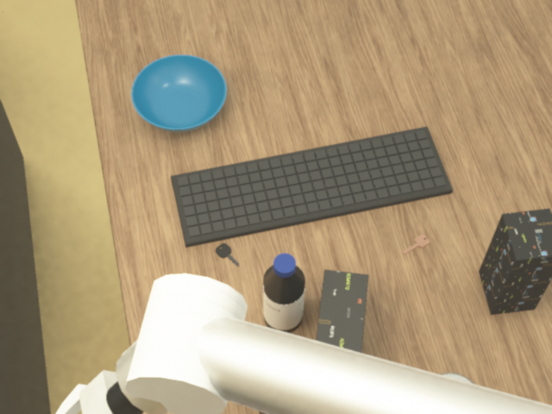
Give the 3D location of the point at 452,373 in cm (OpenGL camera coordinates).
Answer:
(24.7, -23.2, -130.9)

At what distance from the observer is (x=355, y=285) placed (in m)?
1.309

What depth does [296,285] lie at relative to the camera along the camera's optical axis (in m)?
1.270

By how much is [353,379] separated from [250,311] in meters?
0.589

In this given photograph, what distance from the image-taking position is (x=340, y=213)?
1470 mm

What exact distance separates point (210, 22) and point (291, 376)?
992 mm

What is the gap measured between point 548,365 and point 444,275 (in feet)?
0.652

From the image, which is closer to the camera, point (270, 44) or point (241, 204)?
point (241, 204)

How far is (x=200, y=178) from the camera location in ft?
4.918

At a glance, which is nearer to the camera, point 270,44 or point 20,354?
point 270,44

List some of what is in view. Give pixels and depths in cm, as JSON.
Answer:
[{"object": "box", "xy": [518, 261], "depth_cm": 124.9}, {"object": "key", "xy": [225, 253], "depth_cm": 144.1}]

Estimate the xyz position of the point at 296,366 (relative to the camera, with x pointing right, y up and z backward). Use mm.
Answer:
(18, -143, -841)

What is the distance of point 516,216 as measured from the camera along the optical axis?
128.1cm

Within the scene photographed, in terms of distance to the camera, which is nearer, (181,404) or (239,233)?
(181,404)

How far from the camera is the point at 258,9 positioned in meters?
1.711

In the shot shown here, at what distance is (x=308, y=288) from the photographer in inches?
55.64

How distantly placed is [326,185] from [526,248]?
0.360 metres

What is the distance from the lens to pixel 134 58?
5.407 ft
